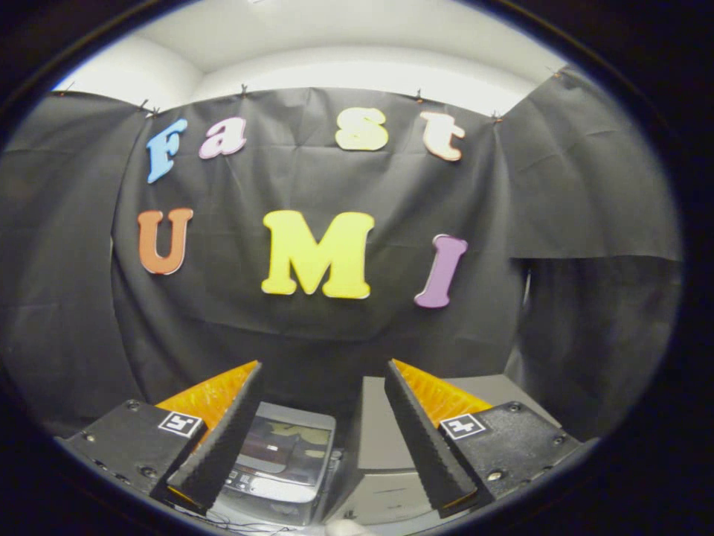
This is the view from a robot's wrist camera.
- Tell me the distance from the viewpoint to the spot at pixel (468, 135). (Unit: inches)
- 28.9 in
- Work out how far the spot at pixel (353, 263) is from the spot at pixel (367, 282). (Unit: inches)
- 3.3 in
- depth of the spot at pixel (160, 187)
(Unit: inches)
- 27.2 in
